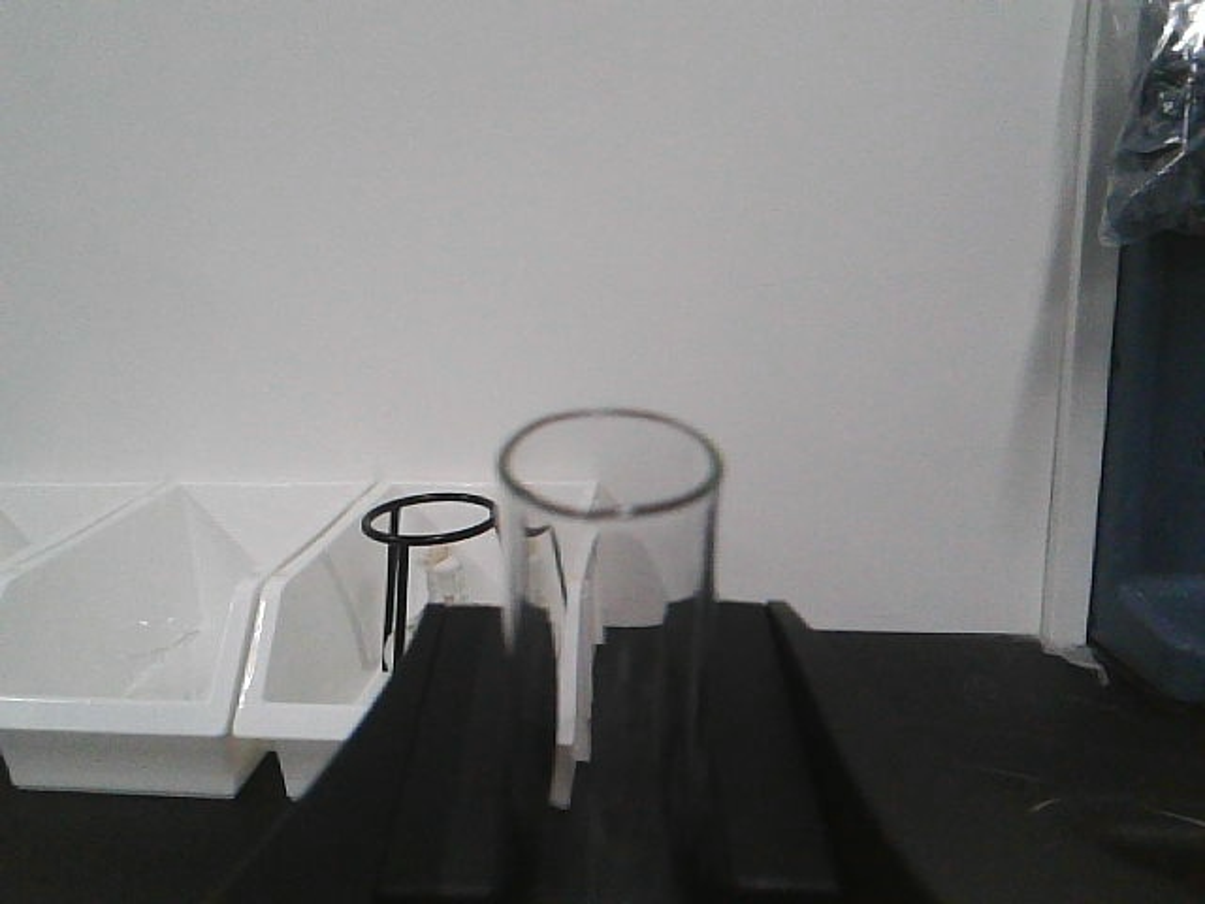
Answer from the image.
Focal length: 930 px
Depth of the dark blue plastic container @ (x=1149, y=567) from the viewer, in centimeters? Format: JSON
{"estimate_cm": 59.9}
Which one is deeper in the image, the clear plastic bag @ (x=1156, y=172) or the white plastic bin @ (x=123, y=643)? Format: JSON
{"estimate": "white plastic bin"}
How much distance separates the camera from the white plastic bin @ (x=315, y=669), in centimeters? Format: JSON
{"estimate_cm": 53.4}
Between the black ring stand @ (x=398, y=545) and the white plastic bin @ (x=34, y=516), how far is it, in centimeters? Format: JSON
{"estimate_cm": 35.4}
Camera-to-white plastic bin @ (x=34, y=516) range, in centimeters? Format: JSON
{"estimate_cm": 69.5}
